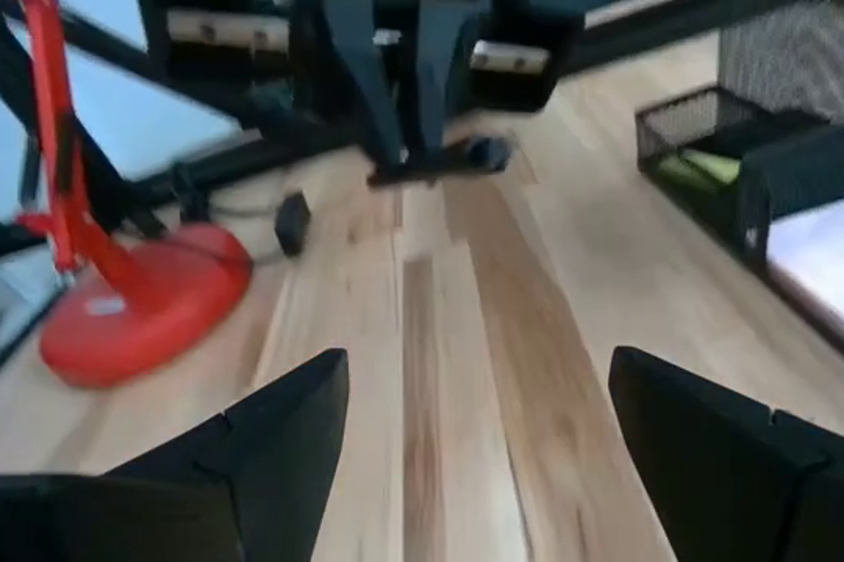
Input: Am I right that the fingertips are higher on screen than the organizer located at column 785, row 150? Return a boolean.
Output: False.
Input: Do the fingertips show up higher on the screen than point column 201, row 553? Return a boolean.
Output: True.
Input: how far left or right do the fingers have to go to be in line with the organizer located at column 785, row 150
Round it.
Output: Looks like 5 inches to the right.
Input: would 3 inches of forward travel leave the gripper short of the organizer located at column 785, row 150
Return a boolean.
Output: true
